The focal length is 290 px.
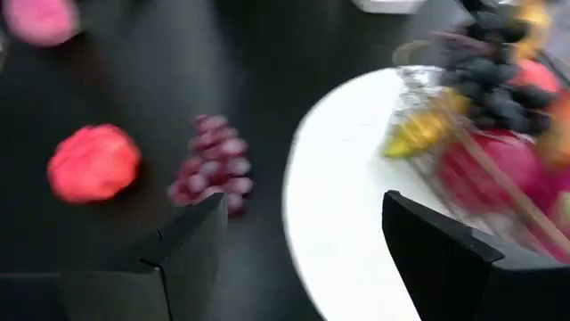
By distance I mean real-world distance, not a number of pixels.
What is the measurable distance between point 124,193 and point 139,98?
0.133 meters

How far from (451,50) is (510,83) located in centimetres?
6.3

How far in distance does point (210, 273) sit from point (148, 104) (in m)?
0.341

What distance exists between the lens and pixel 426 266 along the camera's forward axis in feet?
0.257

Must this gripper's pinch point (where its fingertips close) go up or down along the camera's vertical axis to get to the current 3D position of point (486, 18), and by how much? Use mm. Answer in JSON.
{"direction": "up", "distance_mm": 127}

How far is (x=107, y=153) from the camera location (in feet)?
0.928

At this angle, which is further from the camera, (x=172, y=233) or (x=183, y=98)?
(x=183, y=98)

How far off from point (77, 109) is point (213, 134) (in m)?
0.211

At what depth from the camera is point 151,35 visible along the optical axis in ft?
1.421

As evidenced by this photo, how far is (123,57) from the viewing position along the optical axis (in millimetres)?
414

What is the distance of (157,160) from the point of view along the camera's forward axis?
33.7 cm

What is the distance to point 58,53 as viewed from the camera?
421 millimetres

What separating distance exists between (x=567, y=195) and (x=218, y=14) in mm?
465

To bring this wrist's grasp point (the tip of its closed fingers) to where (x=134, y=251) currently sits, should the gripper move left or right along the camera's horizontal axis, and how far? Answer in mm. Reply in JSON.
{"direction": "left", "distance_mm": 44}

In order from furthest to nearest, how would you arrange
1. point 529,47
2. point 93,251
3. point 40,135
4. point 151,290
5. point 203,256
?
1. point 40,135
2. point 93,251
3. point 529,47
4. point 203,256
5. point 151,290

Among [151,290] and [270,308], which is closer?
[151,290]

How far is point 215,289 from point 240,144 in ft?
0.459

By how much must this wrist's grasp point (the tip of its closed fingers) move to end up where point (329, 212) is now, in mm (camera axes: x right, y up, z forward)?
(37, -38, 192)

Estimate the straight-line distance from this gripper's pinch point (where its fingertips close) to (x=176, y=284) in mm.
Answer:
56

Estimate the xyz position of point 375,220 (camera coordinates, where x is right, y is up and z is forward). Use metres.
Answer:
(0.094, -0.064, 0.295)

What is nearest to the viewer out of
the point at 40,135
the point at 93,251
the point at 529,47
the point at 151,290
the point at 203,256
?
the point at 151,290

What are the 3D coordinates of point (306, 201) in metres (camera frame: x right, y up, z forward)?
(0.025, -0.045, 0.307)

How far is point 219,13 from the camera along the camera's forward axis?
0.450 m

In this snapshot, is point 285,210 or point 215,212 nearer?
point 215,212

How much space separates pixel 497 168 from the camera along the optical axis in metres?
0.243

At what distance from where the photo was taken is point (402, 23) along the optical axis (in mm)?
428

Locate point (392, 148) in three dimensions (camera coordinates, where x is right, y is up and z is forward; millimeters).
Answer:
(118, 10, 315)
